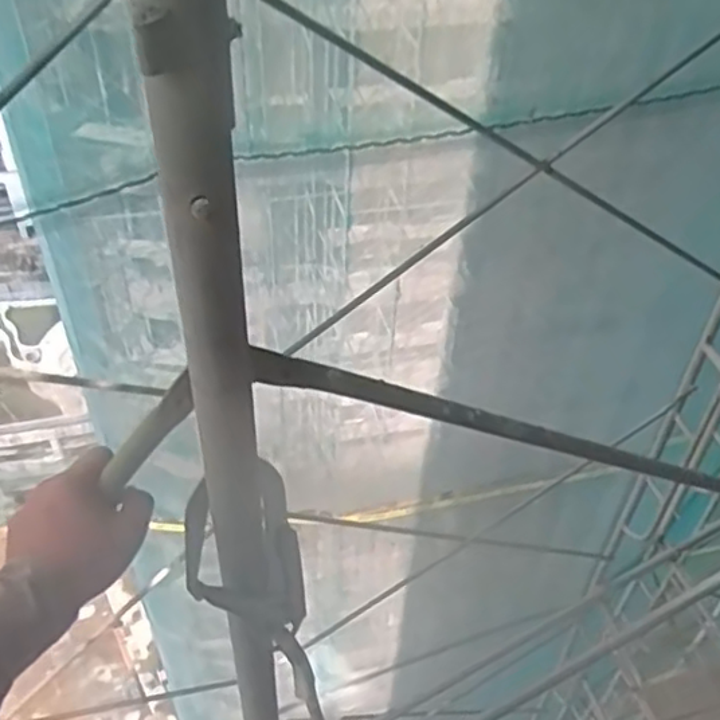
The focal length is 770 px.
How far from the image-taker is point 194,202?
0.418m

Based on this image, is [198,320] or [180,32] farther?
[198,320]

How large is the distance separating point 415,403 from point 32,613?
0.355 meters

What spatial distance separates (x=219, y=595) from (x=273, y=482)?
0.112 metres

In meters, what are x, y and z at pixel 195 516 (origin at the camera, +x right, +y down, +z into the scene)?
(-0.136, 0.129, 0.637)

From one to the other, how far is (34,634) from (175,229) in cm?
31.7

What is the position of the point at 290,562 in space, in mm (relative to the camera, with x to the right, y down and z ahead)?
(-63, 183, 696)

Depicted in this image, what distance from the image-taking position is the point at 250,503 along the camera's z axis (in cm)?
66.0

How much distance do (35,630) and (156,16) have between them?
423 millimetres

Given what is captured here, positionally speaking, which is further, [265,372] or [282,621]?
[282,621]

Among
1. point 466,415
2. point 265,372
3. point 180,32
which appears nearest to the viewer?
point 180,32

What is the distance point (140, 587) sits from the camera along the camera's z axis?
2451 millimetres

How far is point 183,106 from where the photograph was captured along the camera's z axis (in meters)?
0.386

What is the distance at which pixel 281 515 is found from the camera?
0.688m

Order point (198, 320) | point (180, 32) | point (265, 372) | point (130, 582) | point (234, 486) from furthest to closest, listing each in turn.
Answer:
point (130, 582)
point (234, 486)
point (265, 372)
point (198, 320)
point (180, 32)

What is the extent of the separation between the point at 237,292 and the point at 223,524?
250mm

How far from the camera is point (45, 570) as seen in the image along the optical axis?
0.564 m

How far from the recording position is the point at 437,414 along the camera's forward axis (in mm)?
714

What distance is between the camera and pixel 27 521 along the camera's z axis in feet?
1.973

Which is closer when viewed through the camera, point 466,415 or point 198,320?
point 198,320

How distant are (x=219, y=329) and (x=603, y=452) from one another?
21.34 inches

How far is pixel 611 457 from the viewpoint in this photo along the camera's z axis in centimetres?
87.4

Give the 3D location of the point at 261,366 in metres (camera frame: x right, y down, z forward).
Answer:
(-0.074, 0.005, 0.579)
